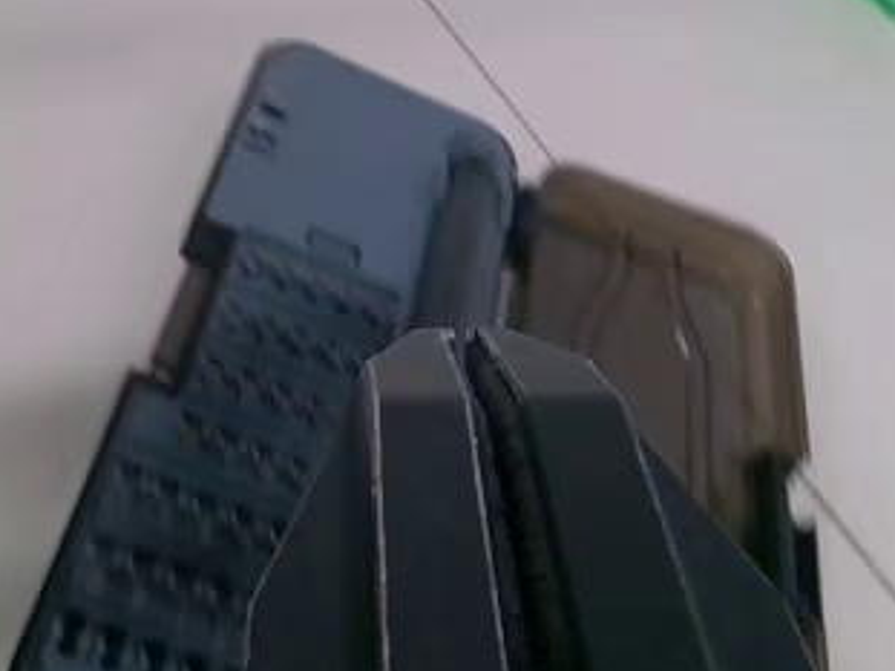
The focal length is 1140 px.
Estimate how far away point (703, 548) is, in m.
0.066
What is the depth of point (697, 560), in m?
0.065
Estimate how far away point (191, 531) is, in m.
0.214
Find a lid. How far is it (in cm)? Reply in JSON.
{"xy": [634, 277], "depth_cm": 31.6}
